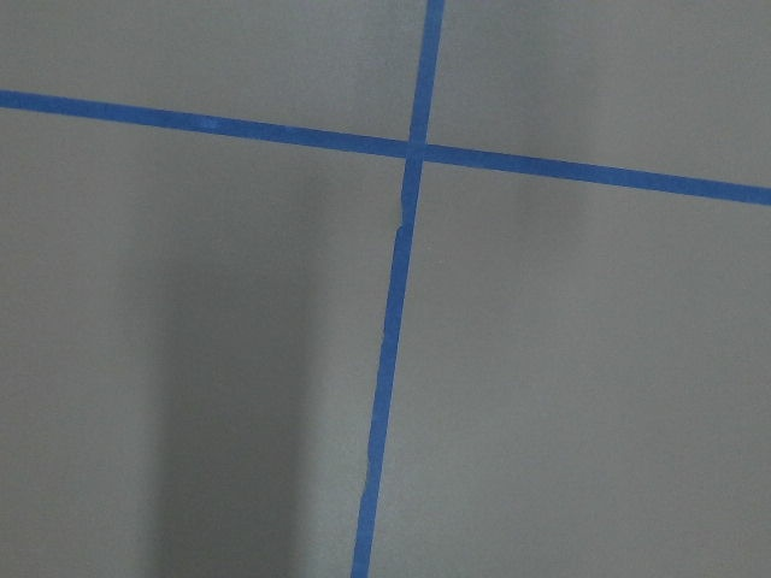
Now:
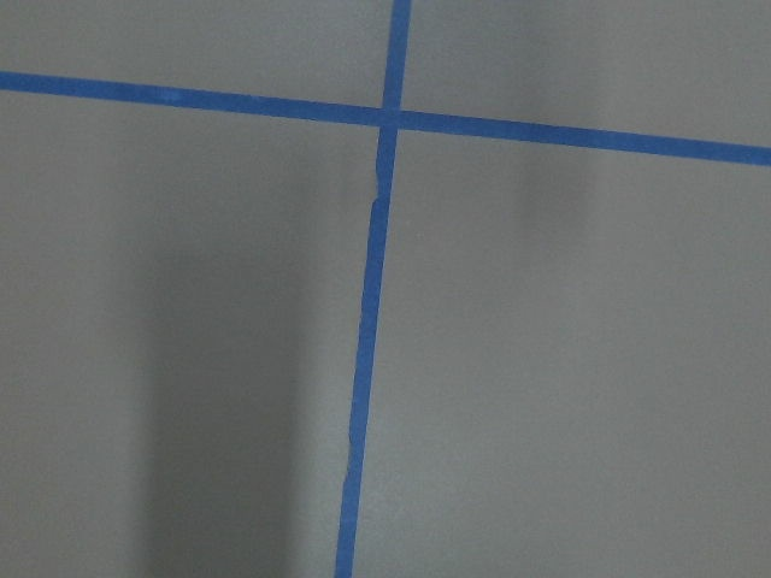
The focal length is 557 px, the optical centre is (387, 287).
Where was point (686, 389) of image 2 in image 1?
[689, 415]
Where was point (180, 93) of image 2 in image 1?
[217, 121]
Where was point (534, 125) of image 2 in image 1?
[551, 161]
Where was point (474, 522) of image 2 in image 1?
[485, 538]
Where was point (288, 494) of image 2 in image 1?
[307, 507]
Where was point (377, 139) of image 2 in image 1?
[403, 169]
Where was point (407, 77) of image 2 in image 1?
[433, 113]
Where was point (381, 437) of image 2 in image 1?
[398, 454]
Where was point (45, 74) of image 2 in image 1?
[88, 99]
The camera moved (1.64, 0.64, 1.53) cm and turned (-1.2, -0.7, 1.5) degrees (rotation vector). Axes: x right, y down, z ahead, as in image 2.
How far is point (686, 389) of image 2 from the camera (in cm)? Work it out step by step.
In image 1: (689, 415)
Lens distortion: small
Without the rotation = (689, 415) rotated by (1.2, 0.7, -1.5) degrees = (700, 396)
Shift in x = 700 - 686 = 14 px
Pixels from centre = 700 - 387 = 313 px
Depth = (focal length * move right - pixels from centre * move ahead) / shift = (557 * 1.64 - 313 * 1.53) / 14 = (913.48 - 478.89) / 14 = 434.59 / 14 = 31.0 cm
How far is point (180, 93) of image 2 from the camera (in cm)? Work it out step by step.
In image 1: (217, 121)
Lens distortion: small
Without the rotation = (217, 121) rotated by (1.2, 0.7, -1.5) degrees = (219, 113)
Shift in x = 219 - 180 = 39 px
Pixels from centre = 219 - 387 = -168 px
Depth = (focal length * move right - pixels from centre * move ahead) / shift = (557 * 1.64 - (-168) * 1.53) / 39 = (913.48 - (-257.04)) / 39 = 1170.52 / 39 = 30.0 cm
